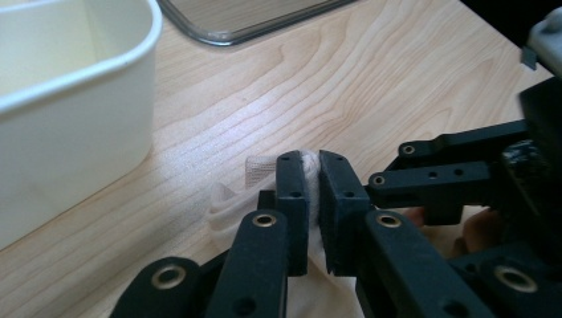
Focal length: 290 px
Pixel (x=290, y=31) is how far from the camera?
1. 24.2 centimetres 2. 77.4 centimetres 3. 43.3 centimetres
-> 1.
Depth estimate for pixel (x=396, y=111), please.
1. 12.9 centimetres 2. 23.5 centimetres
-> 2.
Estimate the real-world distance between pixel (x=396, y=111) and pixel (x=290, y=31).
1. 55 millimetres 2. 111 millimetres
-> 2.
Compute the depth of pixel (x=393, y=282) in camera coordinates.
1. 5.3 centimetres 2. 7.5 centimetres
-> 1.
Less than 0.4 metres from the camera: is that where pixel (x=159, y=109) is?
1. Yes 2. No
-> 1.
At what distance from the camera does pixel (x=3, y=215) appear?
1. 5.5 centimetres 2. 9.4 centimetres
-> 2.
